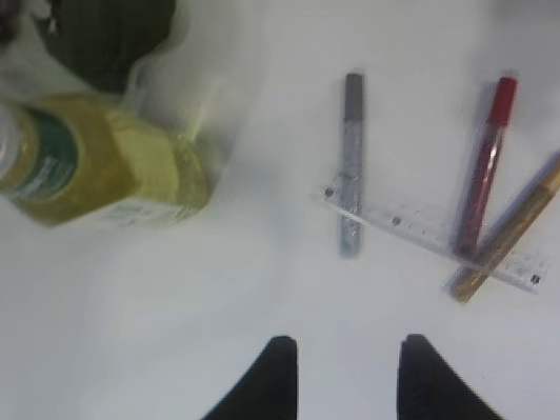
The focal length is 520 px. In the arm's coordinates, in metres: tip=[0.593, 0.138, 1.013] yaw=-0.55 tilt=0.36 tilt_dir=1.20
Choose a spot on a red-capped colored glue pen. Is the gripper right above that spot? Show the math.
Red-capped colored glue pen: at (503, 100)
Going straight down, the gripper lands at: (366, 280)
Error right in the image ≈ 0.093 m
Error up in the image ≈ 0.124 m
Image right, in the arm's axes = (cos(yaw), sin(yaw)) = (cos(-0.55), sin(-0.55)) = (0.853, -0.523)
Image up, in the arm's axes = (-sin(yaw), cos(yaw)) = (0.523, 0.853)
Move = error right · image right + error up · image up = 0.093 · (0.853, -0.523) + 0.124 · (0.523, 0.853) = (0.144, 0.057) m
Target = tip + move = (0.593, 0.138) + (0.144, 0.057) = (0.737, 0.195) m
Length of the move = √(0.144² + 0.057²) = 0.155 m
Lined up (within 0.02 m)? 0.155 ≥ 0.02, so no
